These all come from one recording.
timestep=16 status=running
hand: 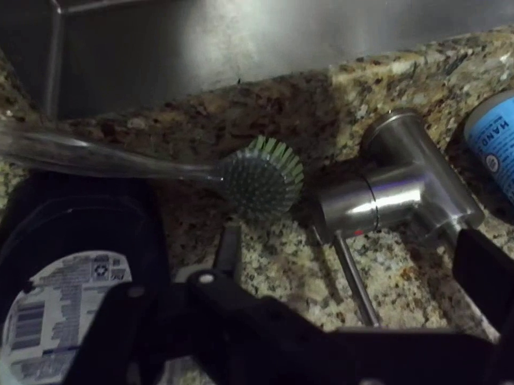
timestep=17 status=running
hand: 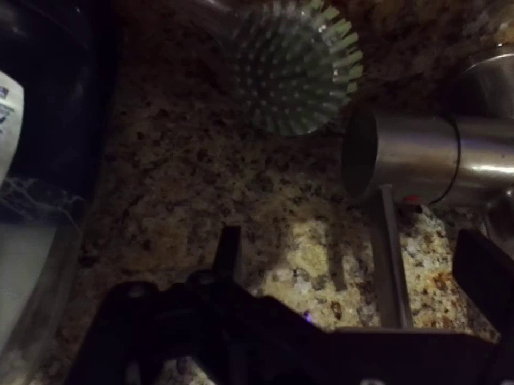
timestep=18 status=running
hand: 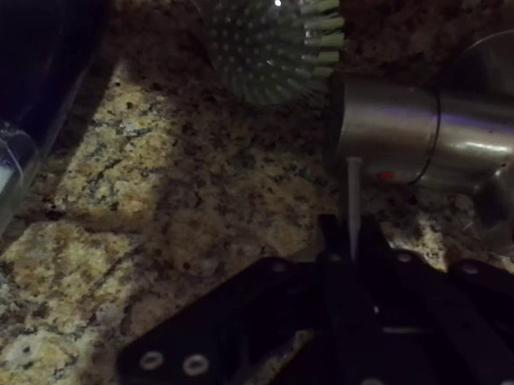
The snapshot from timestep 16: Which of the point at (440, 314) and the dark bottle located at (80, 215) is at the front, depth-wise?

dark bottle located at (80, 215)

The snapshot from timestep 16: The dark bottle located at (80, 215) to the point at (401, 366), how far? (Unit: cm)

22.9

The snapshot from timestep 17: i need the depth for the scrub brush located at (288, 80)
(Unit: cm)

18.3

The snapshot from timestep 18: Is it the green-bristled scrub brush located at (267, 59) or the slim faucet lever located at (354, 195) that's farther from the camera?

green-bristled scrub brush

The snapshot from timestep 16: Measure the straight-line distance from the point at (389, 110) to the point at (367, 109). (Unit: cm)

2.2

